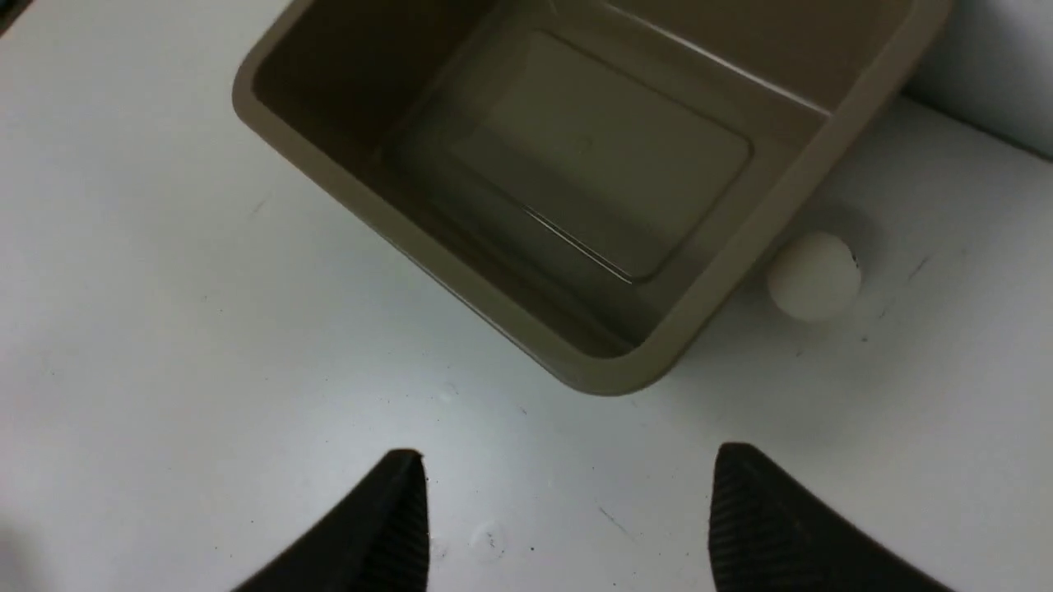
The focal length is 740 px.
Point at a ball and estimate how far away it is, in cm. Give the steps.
Pixel: (814, 275)
Edges: (778, 309), (850, 248)
Apparent size = sqrt((850 - 778)**2 + (309 - 248)**2) = 94 px
Actual size ~ 4.1 cm
Distance from the camera = focal length * actual size / apparent size = 740 * 4.1 / 94 = 32.3 cm
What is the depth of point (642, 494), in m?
0.361
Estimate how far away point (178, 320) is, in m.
0.498
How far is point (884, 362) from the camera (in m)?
0.347
